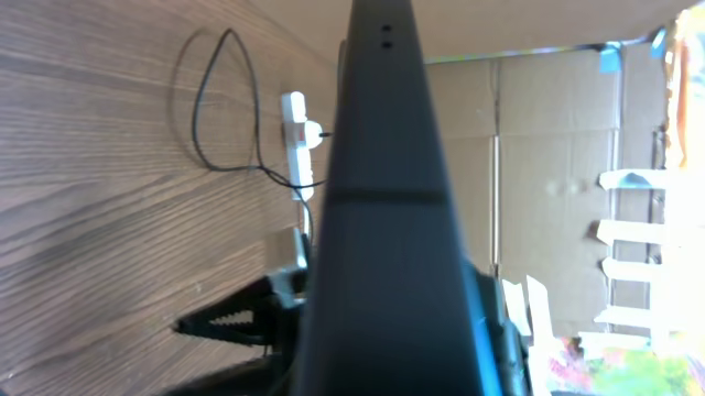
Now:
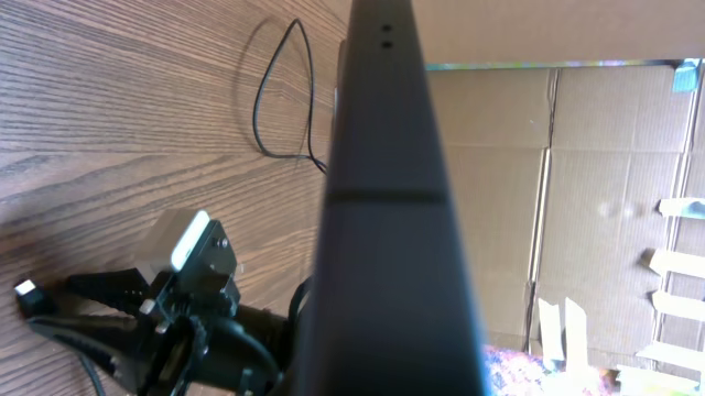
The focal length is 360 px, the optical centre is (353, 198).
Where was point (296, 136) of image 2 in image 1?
[244, 148]
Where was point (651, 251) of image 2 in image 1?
[597, 222]
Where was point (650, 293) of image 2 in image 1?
[600, 261]
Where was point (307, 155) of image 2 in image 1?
[258, 165]
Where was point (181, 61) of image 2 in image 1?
[105, 82]
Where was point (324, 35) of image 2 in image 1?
[263, 43]
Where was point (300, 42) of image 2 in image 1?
[237, 52]
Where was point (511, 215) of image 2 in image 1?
[469, 202]
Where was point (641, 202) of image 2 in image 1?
[584, 178]
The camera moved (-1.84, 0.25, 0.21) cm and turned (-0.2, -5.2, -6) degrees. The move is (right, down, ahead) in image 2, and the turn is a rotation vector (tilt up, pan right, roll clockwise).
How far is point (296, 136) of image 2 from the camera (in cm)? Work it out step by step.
Match in image 1: (244, 148)
Lens distortion: small
Corrected for the turn = (244, 148) rotated by (0.2, 5.2, 6) degrees = (284, 139)
Parallax in x = 284 - 296 = -12 px
Pixels from centre = 284 - 353 = -69 px
Depth = (focal length · move right - pixels from centre · move ahead) / parallax = (360 · (-1.84) - (-69) · 0.21) / (-12) = (-662.4 - (-14.49)) / (-12) = -647.91 / (-12) = 54.0 cm
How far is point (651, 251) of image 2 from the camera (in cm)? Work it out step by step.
Match in image 1: (597, 222)
Lens distortion: small
Corrected for the turn = (597, 222) rotated by (0.2, 5.2, 6) degrees = (644, 251)
Parallax in x = 644 - 651 = -7 px, too small to triangulate
Estimated depth ≈ 91.4 cm
